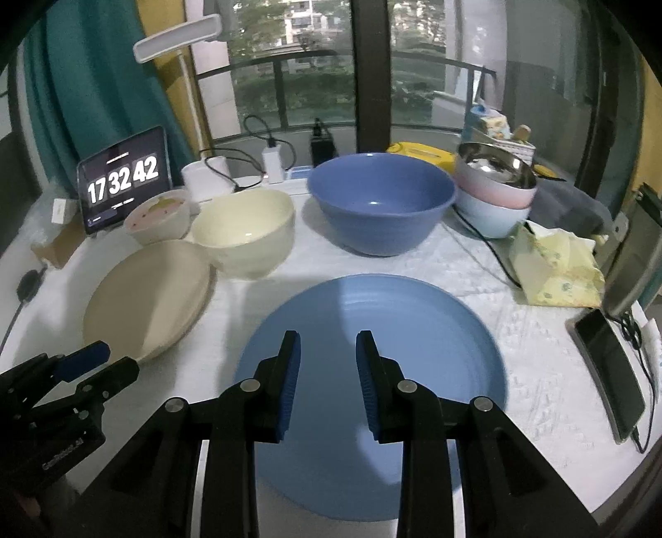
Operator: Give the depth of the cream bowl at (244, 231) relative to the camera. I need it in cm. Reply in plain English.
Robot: The cream bowl at (244, 231) sits 32.1 cm from the camera.
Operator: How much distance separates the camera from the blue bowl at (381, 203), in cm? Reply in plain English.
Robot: Looking through the camera, the blue bowl at (381, 203) is about 33.6 cm away.
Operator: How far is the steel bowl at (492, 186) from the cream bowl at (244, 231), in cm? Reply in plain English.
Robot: The straight-line distance between the steel bowl at (492, 186) and the cream bowl at (244, 231) is 30.6 cm.
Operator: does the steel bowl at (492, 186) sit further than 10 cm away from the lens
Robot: yes
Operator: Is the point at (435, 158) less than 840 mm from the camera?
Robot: yes
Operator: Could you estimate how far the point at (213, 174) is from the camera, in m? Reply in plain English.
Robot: The estimated depth of the point at (213, 174) from the camera is 0.405 m.
